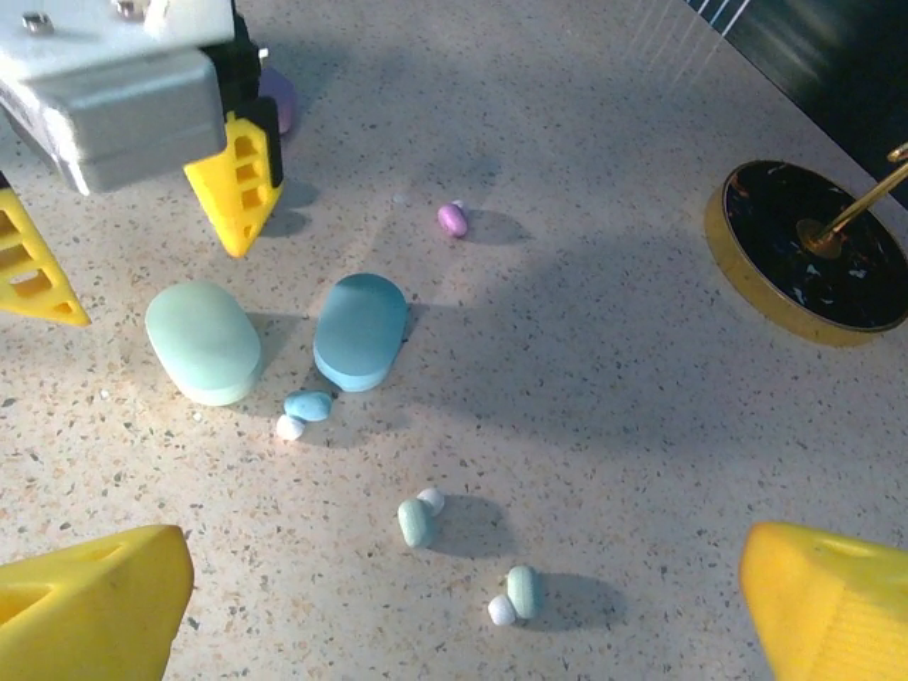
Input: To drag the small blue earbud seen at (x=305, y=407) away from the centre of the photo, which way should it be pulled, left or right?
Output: left
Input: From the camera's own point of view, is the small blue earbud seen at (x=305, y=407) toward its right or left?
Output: left
